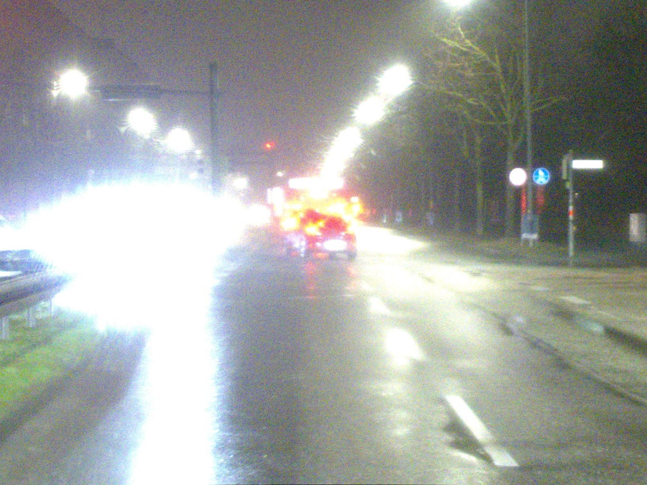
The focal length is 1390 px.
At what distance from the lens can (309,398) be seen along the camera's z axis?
461 inches

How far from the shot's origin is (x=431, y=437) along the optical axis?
963 centimetres

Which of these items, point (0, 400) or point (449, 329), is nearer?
point (0, 400)

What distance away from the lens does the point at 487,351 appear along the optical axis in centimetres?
1520

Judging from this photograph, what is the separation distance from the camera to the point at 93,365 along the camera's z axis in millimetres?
12787

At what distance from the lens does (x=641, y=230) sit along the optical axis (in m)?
61.6

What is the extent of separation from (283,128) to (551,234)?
14.8m

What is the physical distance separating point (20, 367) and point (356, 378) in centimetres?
315

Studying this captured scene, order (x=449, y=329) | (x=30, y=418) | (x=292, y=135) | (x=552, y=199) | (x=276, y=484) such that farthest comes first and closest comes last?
(x=552, y=199) > (x=292, y=135) > (x=449, y=329) > (x=30, y=418) > (x=276, y=484)

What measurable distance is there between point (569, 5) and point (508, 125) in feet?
17.7

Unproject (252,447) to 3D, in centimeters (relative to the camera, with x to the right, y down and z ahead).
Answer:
(-46, 134, 911)

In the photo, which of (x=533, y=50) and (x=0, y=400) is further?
(x=533, y=50)

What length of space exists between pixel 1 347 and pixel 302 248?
2912 cm

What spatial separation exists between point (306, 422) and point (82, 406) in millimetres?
1980

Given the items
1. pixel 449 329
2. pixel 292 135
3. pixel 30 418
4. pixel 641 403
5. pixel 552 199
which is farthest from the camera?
pixel 552 199

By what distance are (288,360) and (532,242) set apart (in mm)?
39220

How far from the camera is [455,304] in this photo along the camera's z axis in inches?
867

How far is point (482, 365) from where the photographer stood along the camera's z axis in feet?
45.5

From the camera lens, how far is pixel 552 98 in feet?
184

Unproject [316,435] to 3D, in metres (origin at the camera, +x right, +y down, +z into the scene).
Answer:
(-0.05, 1.35, 9.76)

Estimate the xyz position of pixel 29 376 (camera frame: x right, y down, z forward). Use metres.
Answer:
(-2.38, 1.08, 11.23)

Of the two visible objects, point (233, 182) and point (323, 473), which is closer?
point (323, 473)

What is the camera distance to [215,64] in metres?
42.0
